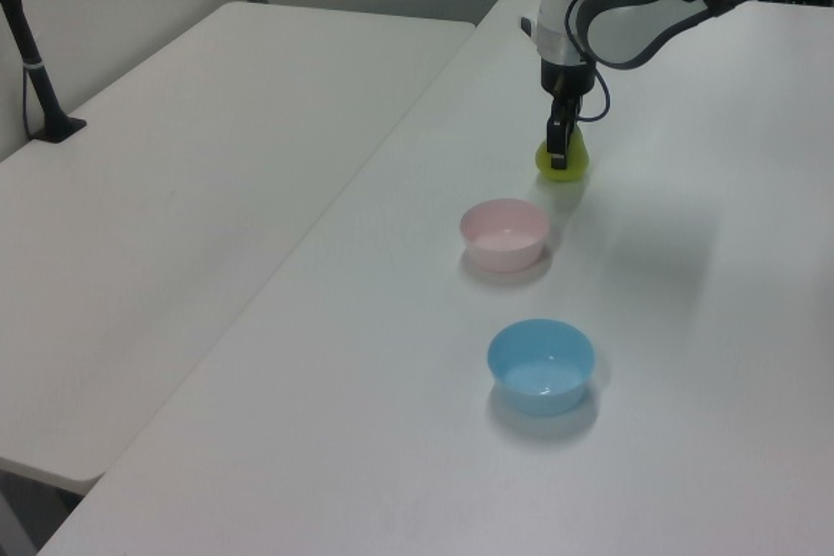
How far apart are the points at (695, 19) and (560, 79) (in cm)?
24.2
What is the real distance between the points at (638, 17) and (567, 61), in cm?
17.6
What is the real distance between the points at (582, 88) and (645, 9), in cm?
22.0
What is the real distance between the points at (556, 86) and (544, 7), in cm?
11.1
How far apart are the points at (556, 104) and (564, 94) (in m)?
0.021
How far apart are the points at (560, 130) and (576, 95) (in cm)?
5.0
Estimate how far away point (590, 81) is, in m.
1.165
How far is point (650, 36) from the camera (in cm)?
96.8
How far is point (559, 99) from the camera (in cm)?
117.4
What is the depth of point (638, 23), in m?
0.960
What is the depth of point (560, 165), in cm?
124.0
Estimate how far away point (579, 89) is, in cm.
116.2
